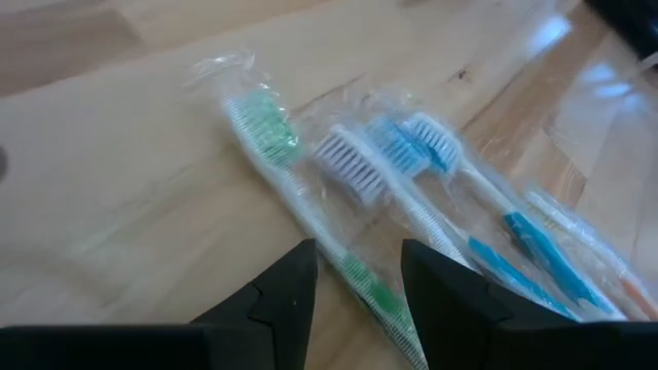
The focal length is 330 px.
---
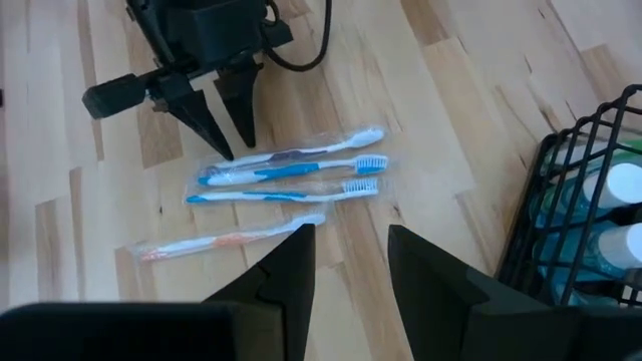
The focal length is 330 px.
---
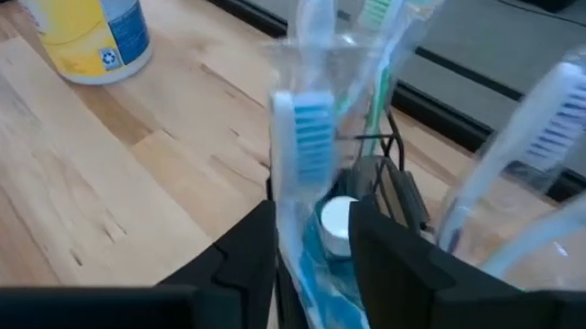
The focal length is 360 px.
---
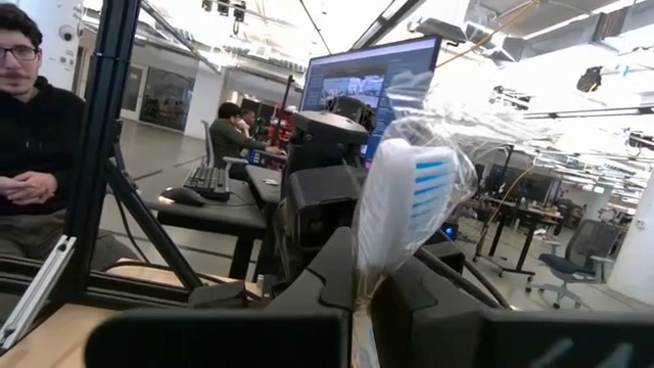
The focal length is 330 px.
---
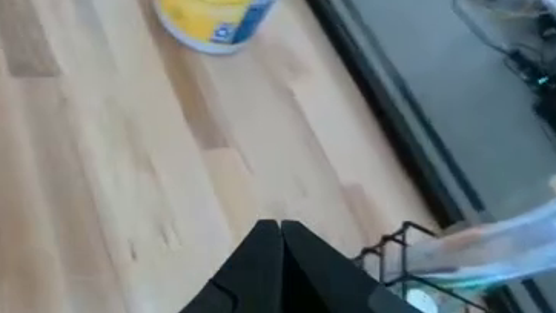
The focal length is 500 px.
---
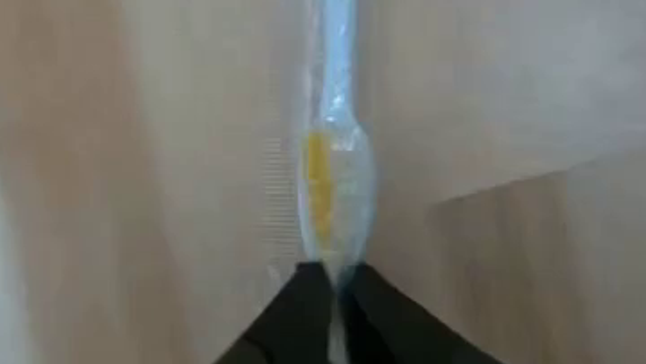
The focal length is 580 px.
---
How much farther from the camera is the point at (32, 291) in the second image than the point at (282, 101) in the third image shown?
23.9 centimeters
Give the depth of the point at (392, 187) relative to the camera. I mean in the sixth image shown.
10.9 centimeters
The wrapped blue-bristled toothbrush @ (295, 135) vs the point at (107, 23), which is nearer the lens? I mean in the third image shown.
the wrapped blue-bristled toothbrush @ (295, 135)
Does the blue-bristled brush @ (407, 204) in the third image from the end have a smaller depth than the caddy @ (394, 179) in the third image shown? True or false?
true
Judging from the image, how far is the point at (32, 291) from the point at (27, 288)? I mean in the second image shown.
0.7 centimeters
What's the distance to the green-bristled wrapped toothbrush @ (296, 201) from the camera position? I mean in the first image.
10.7 centimeters
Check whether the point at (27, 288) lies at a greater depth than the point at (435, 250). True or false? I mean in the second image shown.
true
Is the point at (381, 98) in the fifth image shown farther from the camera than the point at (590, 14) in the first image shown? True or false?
true
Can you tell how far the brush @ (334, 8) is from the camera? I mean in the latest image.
11.1 centimeters
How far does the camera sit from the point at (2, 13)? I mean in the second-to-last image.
39.1 centimeters
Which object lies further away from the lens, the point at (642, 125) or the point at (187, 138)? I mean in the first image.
the point at (642, 125)
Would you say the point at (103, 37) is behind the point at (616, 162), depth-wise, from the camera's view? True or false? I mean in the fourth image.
false
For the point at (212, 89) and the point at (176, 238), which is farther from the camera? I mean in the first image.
the point at (212, 89)
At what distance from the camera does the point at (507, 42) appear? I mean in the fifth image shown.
307.3 centimeters
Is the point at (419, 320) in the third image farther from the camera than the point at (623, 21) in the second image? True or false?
false
